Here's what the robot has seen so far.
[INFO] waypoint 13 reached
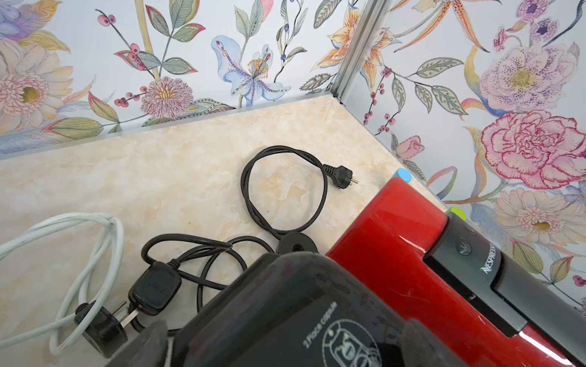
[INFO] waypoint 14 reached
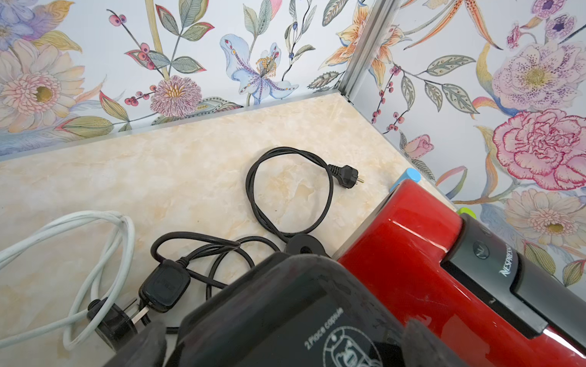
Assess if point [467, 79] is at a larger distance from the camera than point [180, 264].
Yes

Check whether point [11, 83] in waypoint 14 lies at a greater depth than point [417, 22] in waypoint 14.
No

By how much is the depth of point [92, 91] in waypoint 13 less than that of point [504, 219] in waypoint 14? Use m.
0.179 m

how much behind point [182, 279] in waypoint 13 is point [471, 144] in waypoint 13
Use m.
0.247 m

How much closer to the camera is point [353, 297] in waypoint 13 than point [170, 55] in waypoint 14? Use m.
0.300 m

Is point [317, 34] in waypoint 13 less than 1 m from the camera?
Yes

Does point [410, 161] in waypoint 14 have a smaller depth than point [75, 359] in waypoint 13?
No

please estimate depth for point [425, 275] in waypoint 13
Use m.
0.194 m

